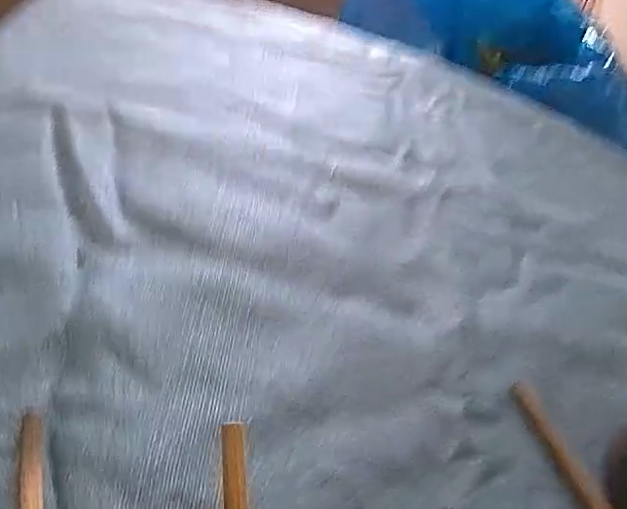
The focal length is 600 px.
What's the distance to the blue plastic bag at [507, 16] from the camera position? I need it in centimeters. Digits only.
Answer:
74.5
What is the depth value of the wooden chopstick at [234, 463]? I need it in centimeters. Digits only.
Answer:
12.8
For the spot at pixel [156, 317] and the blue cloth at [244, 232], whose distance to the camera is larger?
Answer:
blue cloth at [244, 232]
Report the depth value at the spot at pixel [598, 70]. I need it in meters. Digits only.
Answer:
0.584
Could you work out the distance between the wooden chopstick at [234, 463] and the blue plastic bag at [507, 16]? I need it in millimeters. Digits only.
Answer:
779
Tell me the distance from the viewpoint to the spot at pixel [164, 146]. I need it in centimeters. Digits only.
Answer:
30.7
